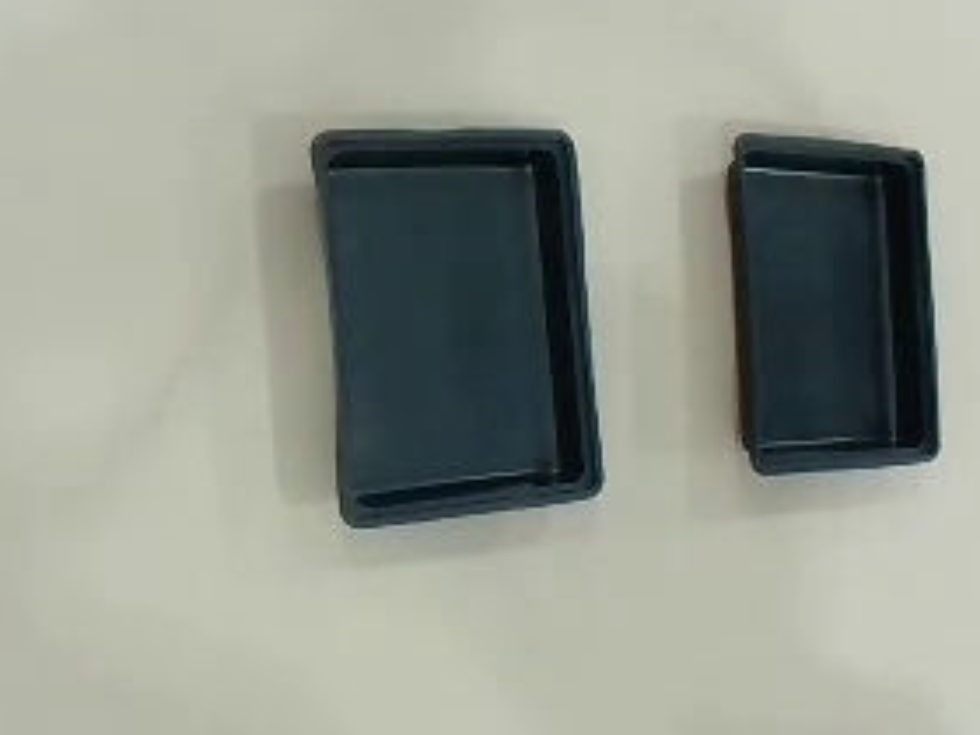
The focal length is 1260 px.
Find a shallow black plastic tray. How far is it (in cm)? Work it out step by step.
Pixel: (453, 225)
Edge pixels: (443, 134), (472, 511)
Size in pixels = √((472 - 443)² + (511 - 134)²) = 378 px
Physical size ≈ 18.8 cm
Distance from the camera = focal length × physical size / size in pixels = 1260 × 18.8 / 378 = 62.7 cm
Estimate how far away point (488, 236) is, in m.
0.641
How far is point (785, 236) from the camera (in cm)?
70.9
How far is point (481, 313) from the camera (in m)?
0.642
